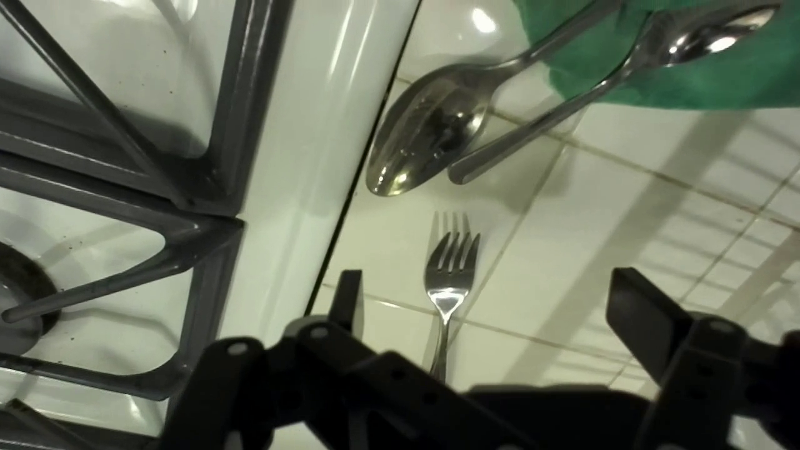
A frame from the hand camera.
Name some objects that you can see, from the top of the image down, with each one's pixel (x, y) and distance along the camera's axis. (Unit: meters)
1. silver metal spoon: [667, 39]; 0.161 m
2. green cloth: [762, 70]; 0.170 m
3. white gas stove: [257, 118]; 0.192 m
4. silver metal spoon: [431, 124]; 0.172 m
5. silver metal fork: [450, 270]; 0.231 m

